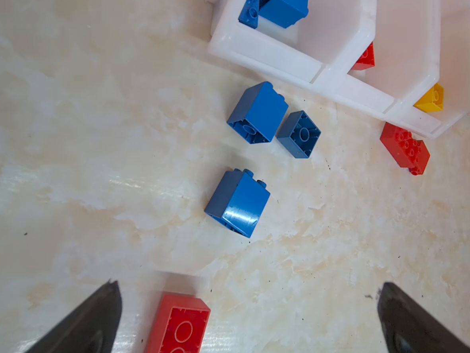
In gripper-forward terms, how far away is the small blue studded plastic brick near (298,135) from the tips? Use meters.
0.169 m or so.
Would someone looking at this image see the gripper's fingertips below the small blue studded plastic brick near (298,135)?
Yes.
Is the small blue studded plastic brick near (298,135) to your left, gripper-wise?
No.
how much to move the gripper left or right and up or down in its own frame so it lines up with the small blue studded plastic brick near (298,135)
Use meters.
Shift 0.046 m to the right and 0.021 m down.
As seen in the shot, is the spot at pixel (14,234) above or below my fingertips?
In the shot, the spot at pixel (14,234) is above the fingertips.
